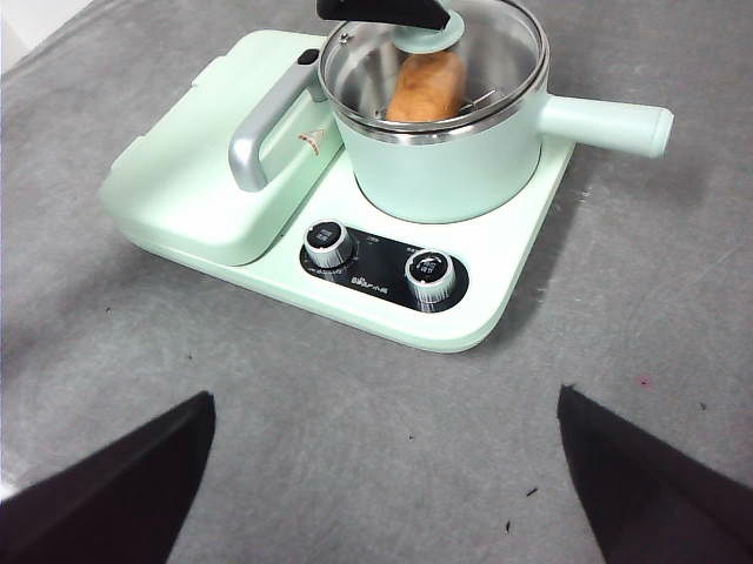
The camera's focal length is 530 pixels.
(1) Should the camera swing right or left to bring the lid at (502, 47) toward the centre of the view?
Solution: Right
(2) From the camera's view, to which side is the gripper displaced from the lid, right or left?
Solution: Left
